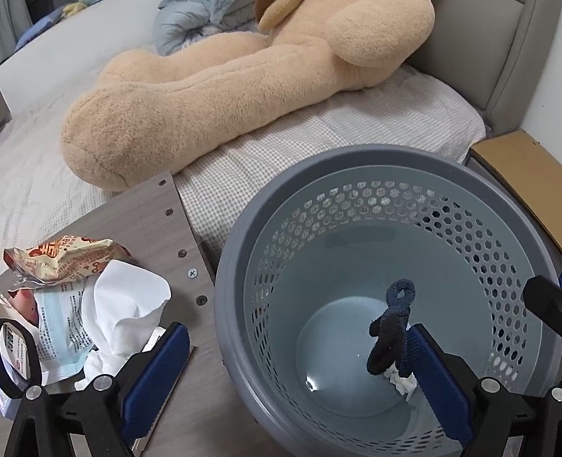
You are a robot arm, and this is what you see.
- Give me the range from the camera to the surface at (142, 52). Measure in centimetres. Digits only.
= 50.1
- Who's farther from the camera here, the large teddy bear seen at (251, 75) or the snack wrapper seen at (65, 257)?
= large teddy bear
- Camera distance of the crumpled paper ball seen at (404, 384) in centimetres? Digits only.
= 30.1
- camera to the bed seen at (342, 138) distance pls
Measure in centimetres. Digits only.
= 46.8
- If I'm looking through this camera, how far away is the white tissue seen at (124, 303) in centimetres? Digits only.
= 16.3
